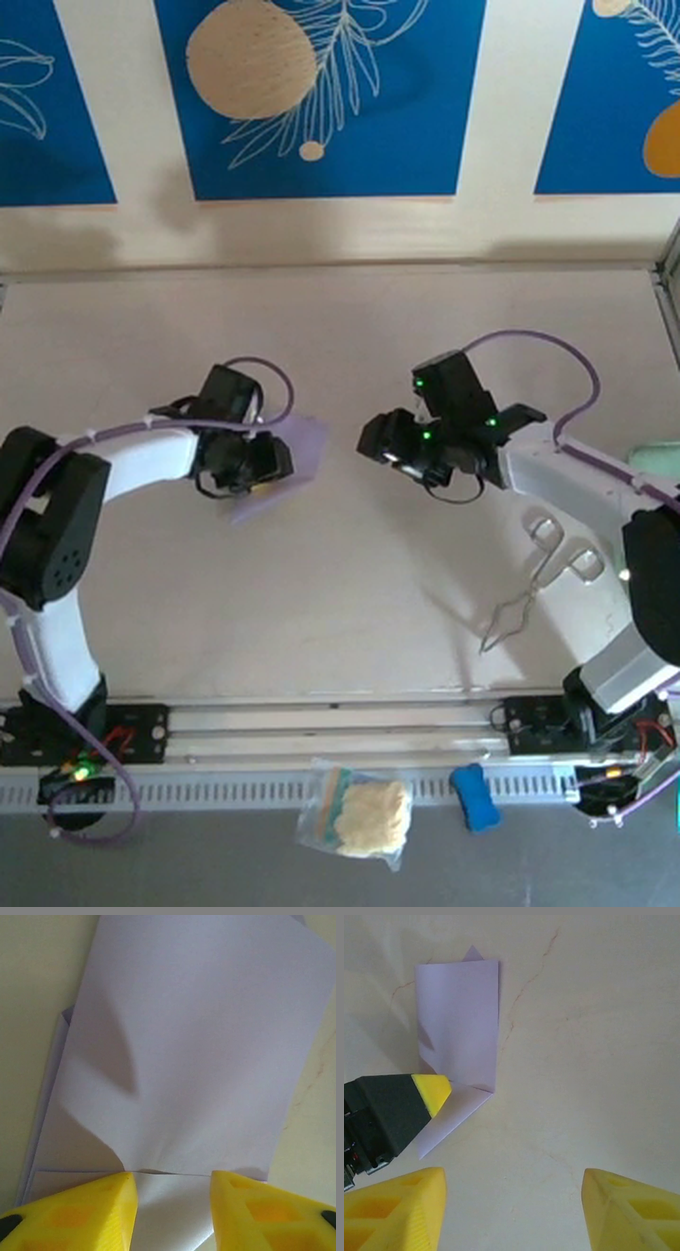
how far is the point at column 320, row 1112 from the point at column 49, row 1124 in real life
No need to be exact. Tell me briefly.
Best guess: 12 cm.

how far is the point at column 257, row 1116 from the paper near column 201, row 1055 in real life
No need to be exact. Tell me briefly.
Best guess: 4 cm.

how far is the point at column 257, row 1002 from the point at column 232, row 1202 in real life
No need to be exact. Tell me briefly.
Best guess: 7 cm.

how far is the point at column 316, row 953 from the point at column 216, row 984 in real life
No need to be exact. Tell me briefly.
Best guess: 5 cm.

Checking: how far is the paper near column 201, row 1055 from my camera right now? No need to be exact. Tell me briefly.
Around 10 cm.

